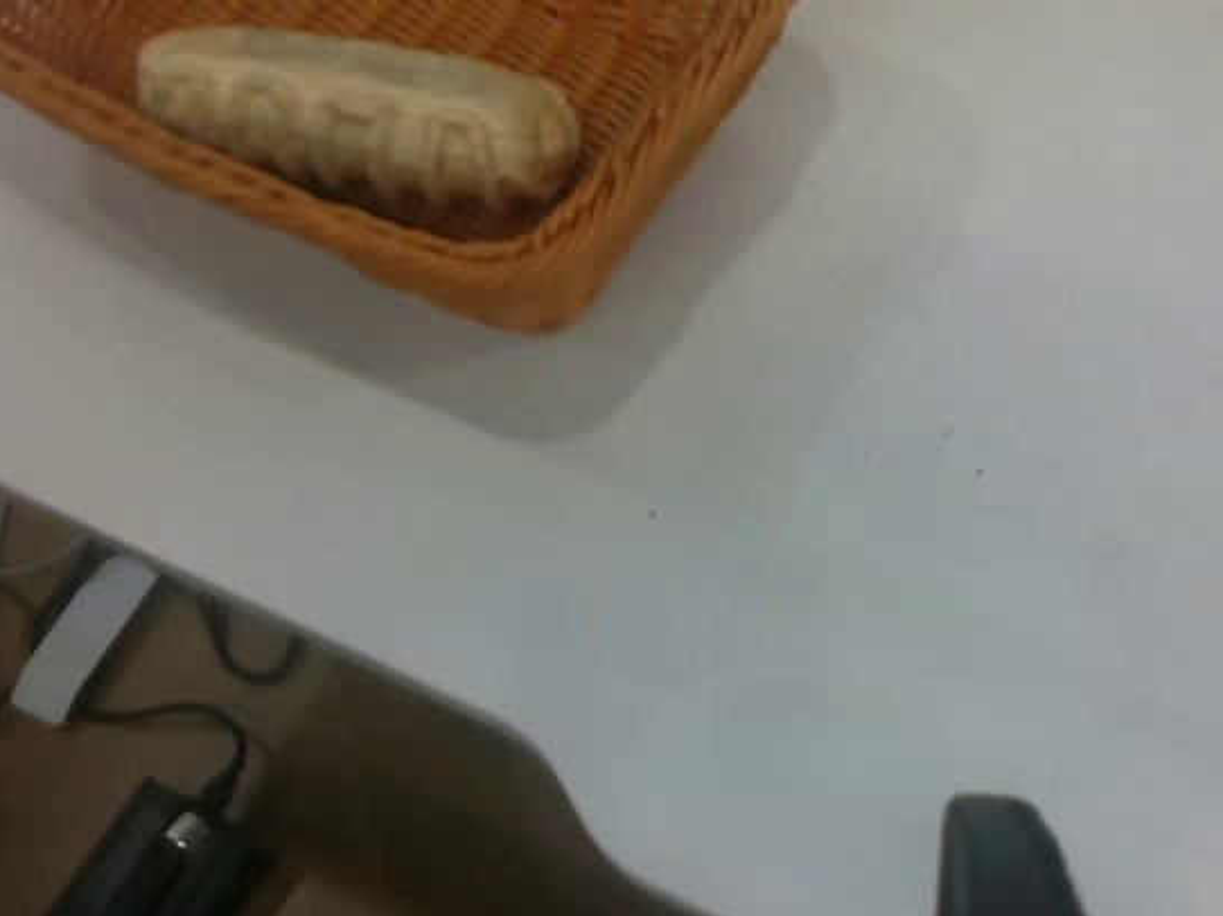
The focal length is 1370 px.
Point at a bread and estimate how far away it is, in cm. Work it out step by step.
Position in the image: (357, 113)
Endpoints: (138, 81), (576, 156)
Size in the image = √((576 − 138)² + (156 − 81)²) = 444 px
Actual size ≈ 13.9 cm
Depth = focal length × actual size ÷ size in the image = 1370 × 13.9 ÷ 444 = 42.9 cm
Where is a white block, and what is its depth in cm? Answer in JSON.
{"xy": [86, 641], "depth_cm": 121.0}
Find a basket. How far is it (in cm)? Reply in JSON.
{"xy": [639, 170], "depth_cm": 38.5}
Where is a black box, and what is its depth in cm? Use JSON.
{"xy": [143, 892], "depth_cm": 107.8}
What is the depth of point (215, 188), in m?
0.405
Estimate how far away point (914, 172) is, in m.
0.496
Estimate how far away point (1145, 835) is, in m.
0.401
